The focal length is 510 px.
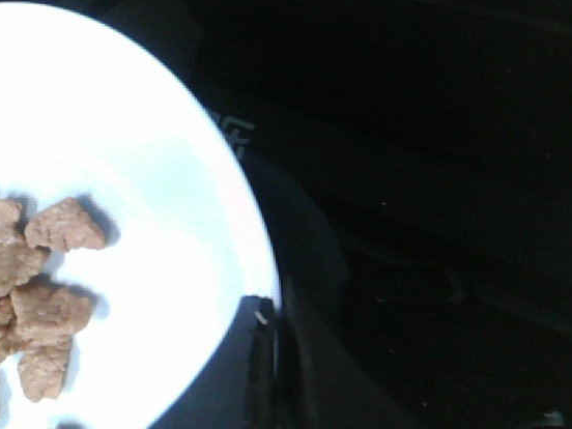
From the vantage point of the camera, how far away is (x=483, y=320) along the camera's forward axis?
0.552ft

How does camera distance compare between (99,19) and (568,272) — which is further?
(99,19)

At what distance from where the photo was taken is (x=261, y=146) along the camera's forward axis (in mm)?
194

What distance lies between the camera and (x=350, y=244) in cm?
18.2

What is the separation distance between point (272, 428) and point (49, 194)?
10.7 cm

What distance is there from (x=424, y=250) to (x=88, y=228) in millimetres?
108

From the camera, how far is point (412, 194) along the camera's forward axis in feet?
0.587

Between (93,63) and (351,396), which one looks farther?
(93,63)

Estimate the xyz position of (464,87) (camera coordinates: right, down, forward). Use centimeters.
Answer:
(6.2, -4.4, 17.9)

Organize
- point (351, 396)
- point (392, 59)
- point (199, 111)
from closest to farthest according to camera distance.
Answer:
point (351, 396) < point (199, 111) < point (392, 59)

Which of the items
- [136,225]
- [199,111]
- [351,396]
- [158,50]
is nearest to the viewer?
[351,396]

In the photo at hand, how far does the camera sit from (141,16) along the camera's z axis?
0.216m

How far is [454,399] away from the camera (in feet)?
0.549

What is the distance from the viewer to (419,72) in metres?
0.183

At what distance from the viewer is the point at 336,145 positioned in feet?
0.614

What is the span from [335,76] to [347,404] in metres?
0.141

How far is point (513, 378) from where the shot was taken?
16.4cm

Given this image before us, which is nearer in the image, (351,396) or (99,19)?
(351,396)

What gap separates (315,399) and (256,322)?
27 millimetres

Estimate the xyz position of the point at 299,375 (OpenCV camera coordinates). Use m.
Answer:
(0.002, 0.025, 0.081)

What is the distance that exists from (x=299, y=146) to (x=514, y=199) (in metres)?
0.075

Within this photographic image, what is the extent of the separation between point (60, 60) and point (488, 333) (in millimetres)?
149

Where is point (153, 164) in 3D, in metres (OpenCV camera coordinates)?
(-0.035, -0.013, 0.132)
